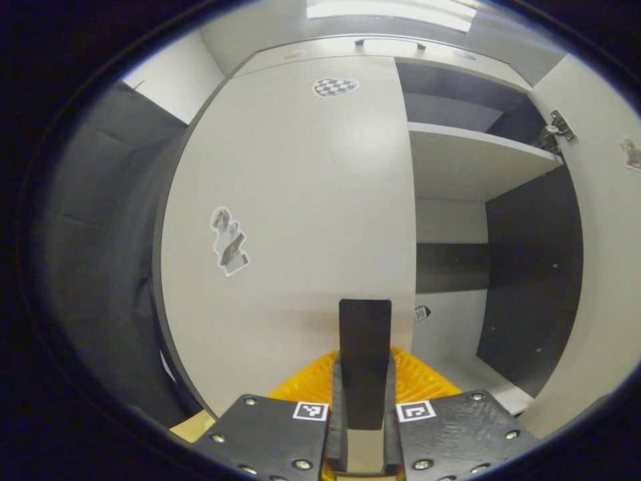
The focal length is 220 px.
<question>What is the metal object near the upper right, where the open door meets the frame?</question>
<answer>It is a metal hinge.</answer>
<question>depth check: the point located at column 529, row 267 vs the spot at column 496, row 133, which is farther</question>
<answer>spot at column 496, row 133</answer>
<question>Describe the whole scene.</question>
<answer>A gripper with black and yellow parts faces a pale cabinet. The left door is shut and has stickers on it, while the right side is open, showing shelves and a dark inner wall. A dark fabric-like covering hangs at the left and a bright light shines from above.</answer>
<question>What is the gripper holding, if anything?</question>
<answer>Nothing that can be seen.</answer>
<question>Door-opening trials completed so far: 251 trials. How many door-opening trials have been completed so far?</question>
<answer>So far, 251 trials have been completed.</answer>
